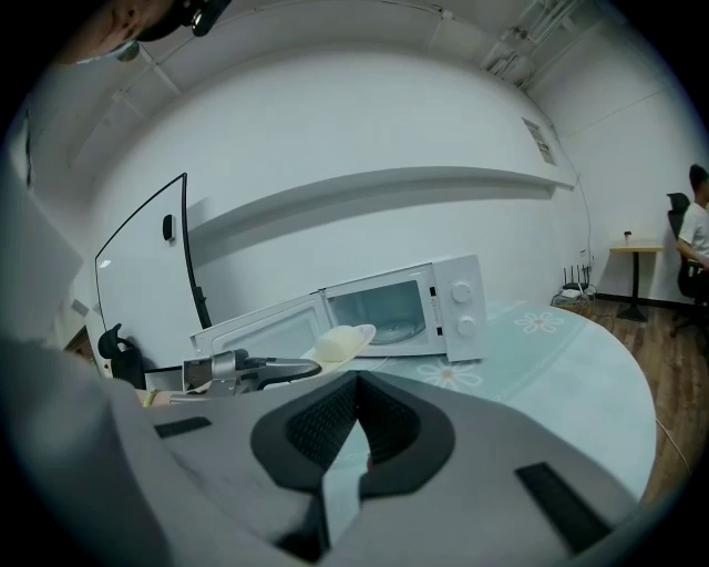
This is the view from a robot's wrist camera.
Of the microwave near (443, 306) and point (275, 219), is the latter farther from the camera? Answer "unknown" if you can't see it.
Yes

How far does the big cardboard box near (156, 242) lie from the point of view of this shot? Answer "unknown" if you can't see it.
unknown

